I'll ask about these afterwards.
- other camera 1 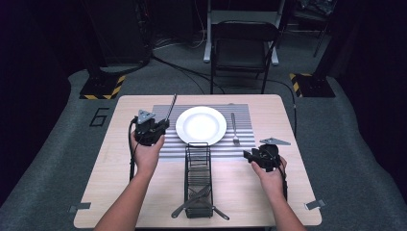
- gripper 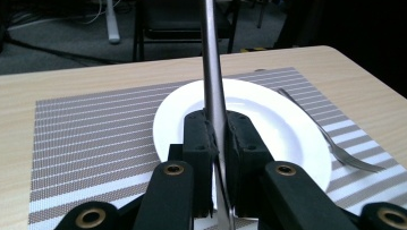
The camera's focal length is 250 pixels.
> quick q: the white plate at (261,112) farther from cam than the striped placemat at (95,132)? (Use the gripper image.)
yes
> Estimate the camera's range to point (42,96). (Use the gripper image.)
The picture puts point (42,96) at a depth of 329 mm.
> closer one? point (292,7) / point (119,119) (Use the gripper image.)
Comparing point (292,7) and point (119,119), the smaller distance from the camera belongs to point (119,119).
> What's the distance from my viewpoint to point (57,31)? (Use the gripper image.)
Along the camera's viewing axis, point (57,31) is 1601 mm out.
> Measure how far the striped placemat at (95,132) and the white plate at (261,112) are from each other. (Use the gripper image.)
The distance of the striped placemat at (95,132) from the white plate at (261,112) is about 223 mm.
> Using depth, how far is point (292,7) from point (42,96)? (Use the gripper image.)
Between point (292,7) and point (42,96), the distance is 1535 mm.
